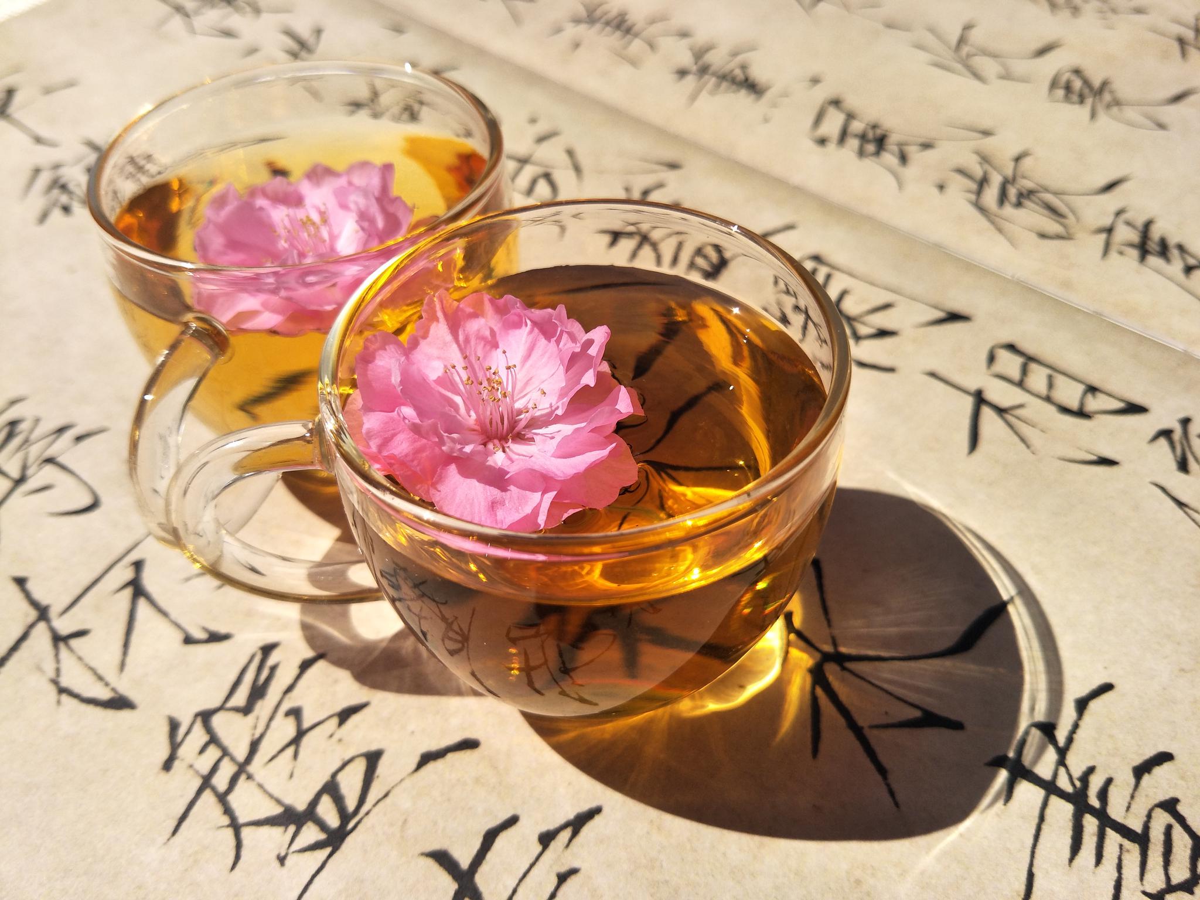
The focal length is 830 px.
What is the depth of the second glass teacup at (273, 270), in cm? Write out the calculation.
Edge pixels: (87, 203), (505, 203)
Actual size ≈ 9.0 cm
Size in the image = 505 - 87 = 418 px
Distance from the camera = focal length · actual size / size in the image = 830 · 9.0 / 418 = 17.9 cm
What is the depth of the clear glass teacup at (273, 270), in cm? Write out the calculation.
Edge pixels: (88, 205), (506, 205)
Actual size ≈ 9.0 cm
Size in the image = 506 - 88 = 418 px
Distance from the camera = focal length · actual size / size in the image = 830 · 9.0 / 418 = 17.9 cm
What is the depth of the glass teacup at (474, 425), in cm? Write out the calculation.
Edge pixels: (170, 484), (836, 484)
Actual size ≈ 11.9 cm
Size in the image = 836 - 170 = 666 px
Distance from the camera = focal length · actual size / size in the image = 830 · 11.9 / 666 = 14.8 cm
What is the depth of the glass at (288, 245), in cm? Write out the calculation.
Edge pixels: (88, 204), (505, 204)
Actual size ≈ 9.0 cm
Size in the image = 505 - 88 = 417 px
Distance from the camera = focal length · actual size / size in the image = 830 · 9.0 / 417 = 17.9 cm
